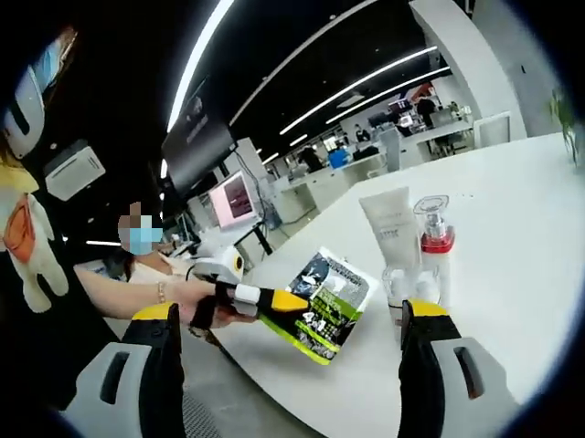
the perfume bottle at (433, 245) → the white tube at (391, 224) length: 5.4 centimeters
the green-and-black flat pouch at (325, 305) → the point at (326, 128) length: 551.6 centimeters
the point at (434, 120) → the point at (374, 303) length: 378.0 centimeters
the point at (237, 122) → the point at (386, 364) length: 476.2 centimeters
